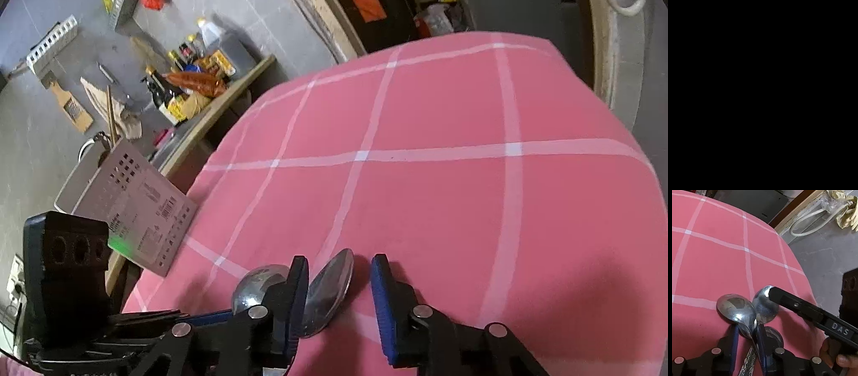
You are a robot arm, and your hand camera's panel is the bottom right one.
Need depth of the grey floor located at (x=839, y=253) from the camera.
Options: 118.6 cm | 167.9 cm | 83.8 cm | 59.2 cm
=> 59.2 cm
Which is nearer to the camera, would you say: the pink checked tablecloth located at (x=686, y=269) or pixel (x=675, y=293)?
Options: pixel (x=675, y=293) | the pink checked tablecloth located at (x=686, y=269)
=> pixel (x=675, y=293)
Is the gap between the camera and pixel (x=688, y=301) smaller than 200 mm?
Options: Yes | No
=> Yes
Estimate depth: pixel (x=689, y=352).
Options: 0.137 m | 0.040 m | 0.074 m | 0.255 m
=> 0.074 m
